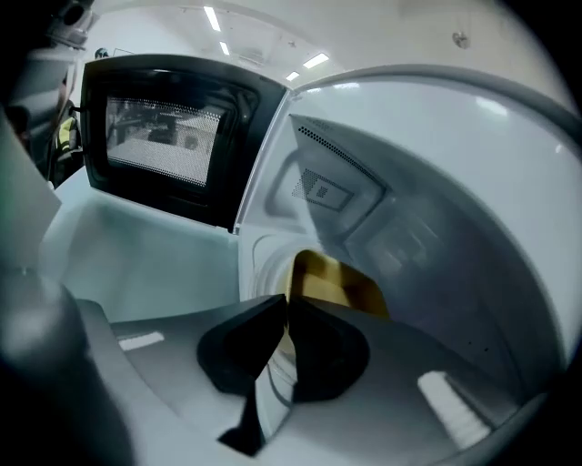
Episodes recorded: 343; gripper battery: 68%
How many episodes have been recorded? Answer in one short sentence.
343 episodes have been recorded.
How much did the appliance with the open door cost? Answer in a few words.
Can't tell from the photo.
Between pixel 262,104 and pixel 272,224, what's closest to the camera? Answer in a sentence.
For pixel 262,104 versus pixel 272,224, closer to the camera is pixel 262,104.
How far into the scene is pixel 301,135, counting from the camera, in centimetres? Tell me briefly.
Along the camera's viewing axis, pixel 301,135 is 15.2 cm out.
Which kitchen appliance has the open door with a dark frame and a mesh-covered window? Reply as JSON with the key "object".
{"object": "microwave"}
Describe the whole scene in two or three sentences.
A wide-angle view shows a gripper with black fingers reaching towards an open microwave. A yellow container sits inside the pale interior, and the dark-framed door is swung open to the left. Bright ceiling lights are visible at the top.
